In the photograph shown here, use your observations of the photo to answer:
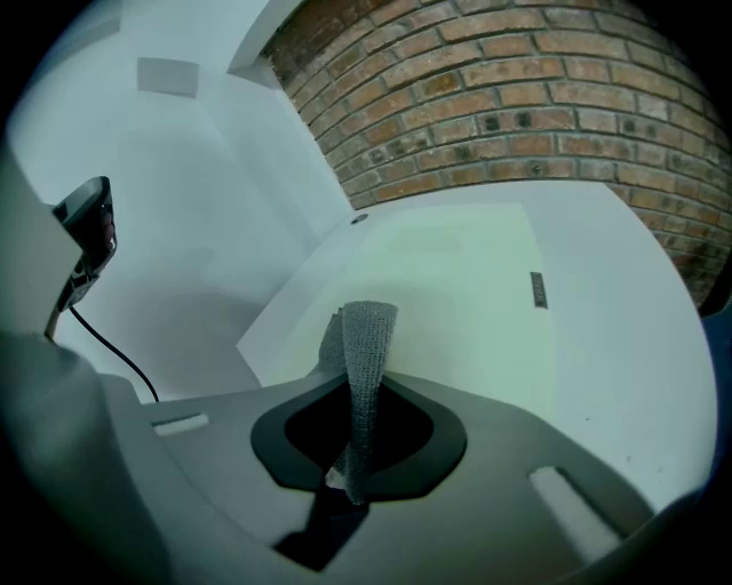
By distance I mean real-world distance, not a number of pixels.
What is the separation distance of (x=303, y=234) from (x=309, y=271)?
170mm

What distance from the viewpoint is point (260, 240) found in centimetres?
45.9

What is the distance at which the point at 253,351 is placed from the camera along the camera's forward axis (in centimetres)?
30.8

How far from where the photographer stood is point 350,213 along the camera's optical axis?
2.124 feet

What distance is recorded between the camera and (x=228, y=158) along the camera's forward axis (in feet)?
1.108

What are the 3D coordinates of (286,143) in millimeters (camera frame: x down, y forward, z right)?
(-457, 421, -254)

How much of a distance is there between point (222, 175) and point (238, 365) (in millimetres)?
585

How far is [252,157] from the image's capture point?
368 millimetres

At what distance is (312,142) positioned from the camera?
47.4 cm

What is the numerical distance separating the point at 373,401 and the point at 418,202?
494 millimetres

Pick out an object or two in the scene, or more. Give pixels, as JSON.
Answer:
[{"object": "grey cloth", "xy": [367, 331]}]

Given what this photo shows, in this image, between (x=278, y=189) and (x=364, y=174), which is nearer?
(x=278, y=189)

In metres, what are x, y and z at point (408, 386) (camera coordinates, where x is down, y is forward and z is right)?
(0.051, 0.079, 0.022)

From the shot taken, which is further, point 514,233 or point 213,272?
point 213,272

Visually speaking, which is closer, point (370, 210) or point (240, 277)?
point (240, 277)

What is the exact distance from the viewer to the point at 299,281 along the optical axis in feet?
1.409

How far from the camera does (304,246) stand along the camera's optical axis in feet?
1.799

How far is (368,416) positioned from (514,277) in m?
0.236
